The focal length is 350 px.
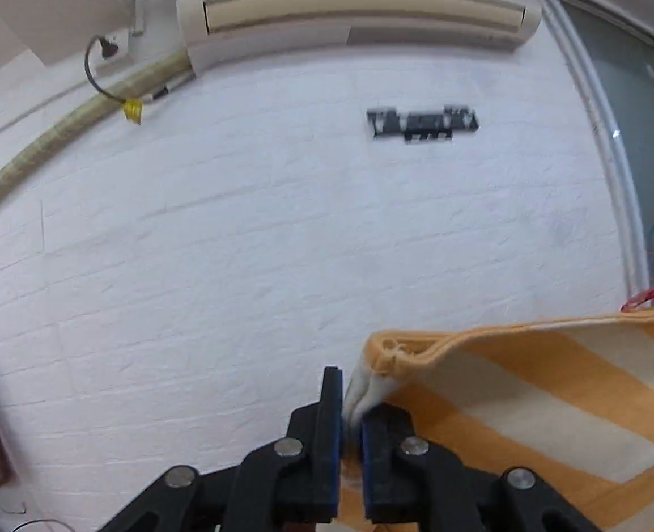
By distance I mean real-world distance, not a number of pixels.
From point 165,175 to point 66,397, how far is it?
514 mm

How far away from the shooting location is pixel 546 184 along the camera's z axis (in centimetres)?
71.0

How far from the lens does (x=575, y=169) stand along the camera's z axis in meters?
0.727

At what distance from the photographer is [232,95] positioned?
62.9cm

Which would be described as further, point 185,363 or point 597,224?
point 597,224

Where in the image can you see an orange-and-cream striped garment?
[590,423]

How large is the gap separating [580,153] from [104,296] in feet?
3.896

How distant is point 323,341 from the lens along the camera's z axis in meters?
0.628

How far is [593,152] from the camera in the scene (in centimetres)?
74.3

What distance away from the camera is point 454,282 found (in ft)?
2.181

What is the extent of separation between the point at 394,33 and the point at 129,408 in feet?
3.154

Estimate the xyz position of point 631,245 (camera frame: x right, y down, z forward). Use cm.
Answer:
(87.8, -8.1, 72.5)

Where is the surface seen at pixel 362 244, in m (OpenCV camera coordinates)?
(0.065, -0.041, 0.645)

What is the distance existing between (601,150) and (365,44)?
728 mm

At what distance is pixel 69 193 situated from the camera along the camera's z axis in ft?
1.895

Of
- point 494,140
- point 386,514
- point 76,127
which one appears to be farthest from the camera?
point 494,140

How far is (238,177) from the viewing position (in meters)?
0.624

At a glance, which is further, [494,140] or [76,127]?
[494,140]
